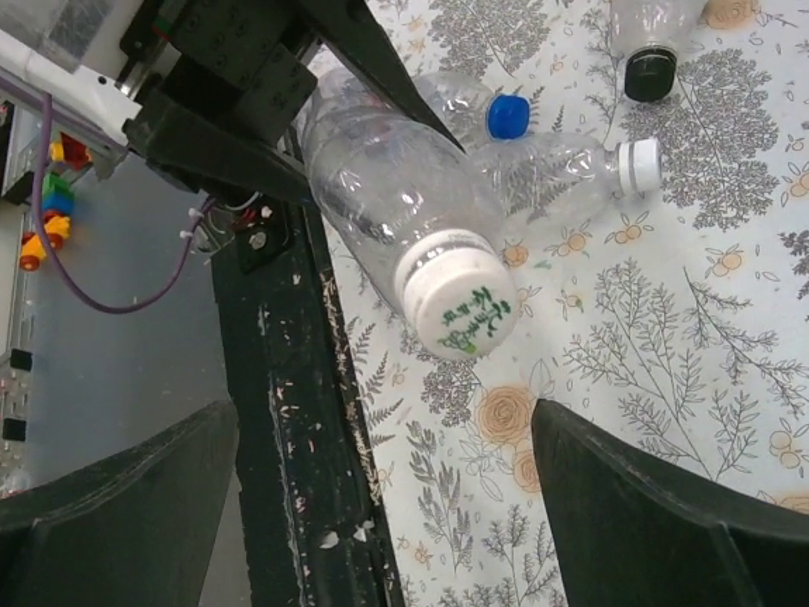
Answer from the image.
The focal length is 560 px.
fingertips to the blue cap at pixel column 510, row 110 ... 12.3 inches
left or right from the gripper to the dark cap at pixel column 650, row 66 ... Right
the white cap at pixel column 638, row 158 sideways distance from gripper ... Right by 5.7 inches
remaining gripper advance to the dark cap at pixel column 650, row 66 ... 10.9 inches
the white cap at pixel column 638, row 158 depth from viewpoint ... 12.7 inches
